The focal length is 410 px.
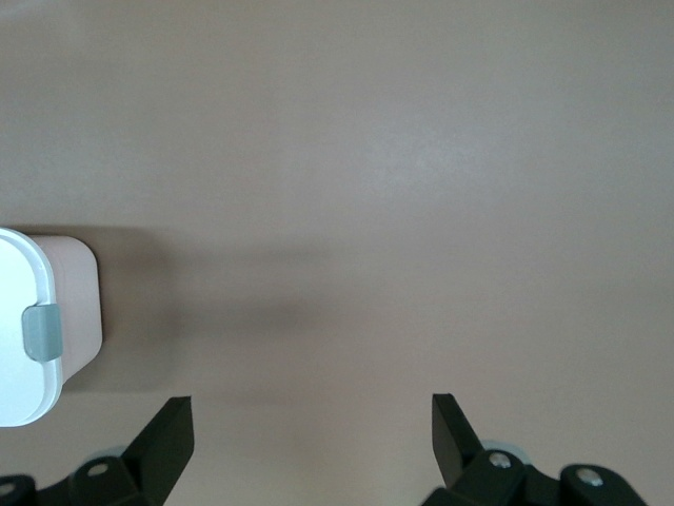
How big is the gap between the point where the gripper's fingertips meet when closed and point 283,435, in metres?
0.525

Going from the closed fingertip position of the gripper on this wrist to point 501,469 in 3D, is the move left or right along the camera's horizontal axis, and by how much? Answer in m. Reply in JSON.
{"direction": "right", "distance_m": 0.051}

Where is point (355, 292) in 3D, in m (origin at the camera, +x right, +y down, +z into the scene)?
(0.023, 0.055, 0.597)

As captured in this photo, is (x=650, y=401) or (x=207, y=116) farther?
(x=650, y=401)

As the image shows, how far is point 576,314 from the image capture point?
59.3 cm

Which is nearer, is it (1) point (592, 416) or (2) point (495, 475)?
(2) point (495, 475)

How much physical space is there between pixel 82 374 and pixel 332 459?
1.343 ft

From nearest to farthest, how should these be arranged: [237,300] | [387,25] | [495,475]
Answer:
[495,475]
[387,25]
[237,300]

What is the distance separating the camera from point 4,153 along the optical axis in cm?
57.9

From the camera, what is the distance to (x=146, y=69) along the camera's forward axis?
55.7cm

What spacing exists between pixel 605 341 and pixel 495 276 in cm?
19.3

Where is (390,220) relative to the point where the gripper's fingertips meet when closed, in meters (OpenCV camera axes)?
(0.083, -0.108, 0.416)

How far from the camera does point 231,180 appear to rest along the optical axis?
57.7 cm

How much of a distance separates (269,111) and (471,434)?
1.732ft

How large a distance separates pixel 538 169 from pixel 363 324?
1.082ft

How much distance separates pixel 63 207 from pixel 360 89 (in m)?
0.459

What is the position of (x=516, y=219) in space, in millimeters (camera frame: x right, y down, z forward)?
(251, -49, 575)

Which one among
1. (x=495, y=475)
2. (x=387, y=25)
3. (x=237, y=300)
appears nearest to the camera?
(x=495, y=475)

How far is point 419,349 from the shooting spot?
23.91 inches

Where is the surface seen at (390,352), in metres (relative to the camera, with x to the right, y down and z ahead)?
(0.076, 0.146, 0.609)

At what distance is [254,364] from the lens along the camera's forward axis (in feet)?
2.024

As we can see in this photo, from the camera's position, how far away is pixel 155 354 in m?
0.618

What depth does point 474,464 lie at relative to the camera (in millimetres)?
107

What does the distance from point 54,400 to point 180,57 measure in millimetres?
468

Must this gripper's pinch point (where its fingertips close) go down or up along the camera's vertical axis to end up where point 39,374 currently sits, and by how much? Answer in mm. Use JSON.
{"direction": "down", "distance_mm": 80}

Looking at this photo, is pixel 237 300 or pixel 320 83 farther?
pixel 237 300

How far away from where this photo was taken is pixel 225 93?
22.03 inches
